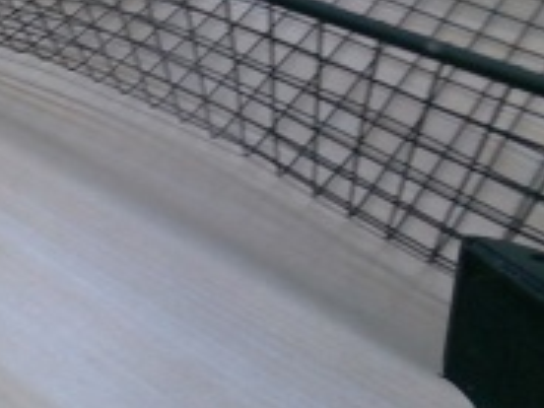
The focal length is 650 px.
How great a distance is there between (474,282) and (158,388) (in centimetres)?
9.9

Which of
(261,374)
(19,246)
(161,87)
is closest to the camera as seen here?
(261,374)

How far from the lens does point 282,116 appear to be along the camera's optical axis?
0.224 meters

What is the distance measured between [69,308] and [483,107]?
14.5 centimetres

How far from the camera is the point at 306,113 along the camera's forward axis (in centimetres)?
22.2

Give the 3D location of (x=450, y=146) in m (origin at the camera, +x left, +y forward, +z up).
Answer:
(-0.053, 0.214, 0.017)

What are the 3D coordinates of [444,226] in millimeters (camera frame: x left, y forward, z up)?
(-47, 197, -7)

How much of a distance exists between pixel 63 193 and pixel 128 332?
5.8cm

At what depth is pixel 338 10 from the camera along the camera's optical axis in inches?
5.23

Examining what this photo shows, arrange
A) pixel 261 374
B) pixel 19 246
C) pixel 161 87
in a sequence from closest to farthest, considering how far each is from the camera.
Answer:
pixel 261 374 < pixel 19 246 < pixel 161 87

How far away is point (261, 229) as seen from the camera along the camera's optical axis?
199mm

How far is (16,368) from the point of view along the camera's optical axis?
17.2 centimetres

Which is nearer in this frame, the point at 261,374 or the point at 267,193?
the point at 261,374

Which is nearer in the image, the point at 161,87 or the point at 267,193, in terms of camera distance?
the point at 267,193

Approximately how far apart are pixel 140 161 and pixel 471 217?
10.3 centimetres

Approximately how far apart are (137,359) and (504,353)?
108 mm

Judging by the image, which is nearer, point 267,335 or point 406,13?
point 267,335

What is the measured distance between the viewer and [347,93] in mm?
228

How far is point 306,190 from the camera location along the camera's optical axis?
207mm

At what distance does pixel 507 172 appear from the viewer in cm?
20.9

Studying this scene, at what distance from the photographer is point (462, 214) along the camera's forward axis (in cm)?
20.0

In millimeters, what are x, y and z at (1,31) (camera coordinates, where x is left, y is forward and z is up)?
(113, 257, 74)

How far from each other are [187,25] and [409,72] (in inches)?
3.34
